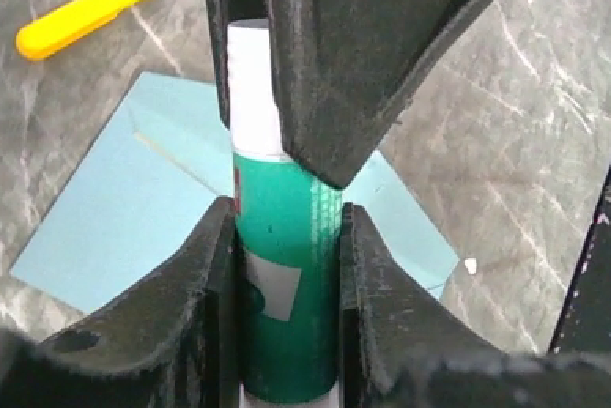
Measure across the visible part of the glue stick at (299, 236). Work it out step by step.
True size: about 1.7 cm
Opposite edges: (240, 238), (337, 235)
Apparent size = sqrt((337 - 240)^2 + (238 - 235)^2) = 97 px
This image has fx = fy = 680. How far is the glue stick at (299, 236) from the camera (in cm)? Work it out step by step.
Depth = focal length * true size / apparent size = 680 * 1.7 / 97 = 11.9 cm
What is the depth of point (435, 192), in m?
0.438
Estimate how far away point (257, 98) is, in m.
0.114
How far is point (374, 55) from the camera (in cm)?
10.5
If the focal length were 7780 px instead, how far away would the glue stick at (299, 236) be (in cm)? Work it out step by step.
Depth = focal length * true size / apparent size = 7780 * 1.7 / 97 = 136.4 cm
